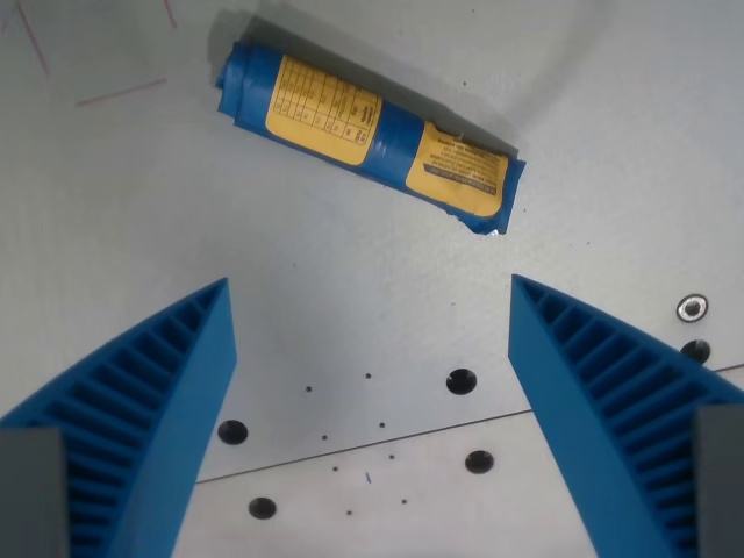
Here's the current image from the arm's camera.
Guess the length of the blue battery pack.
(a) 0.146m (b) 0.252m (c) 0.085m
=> (a) 0.146m
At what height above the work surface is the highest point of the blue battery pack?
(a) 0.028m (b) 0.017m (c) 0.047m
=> (a) 0.028m
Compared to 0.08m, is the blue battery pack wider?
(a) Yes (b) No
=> (b) No
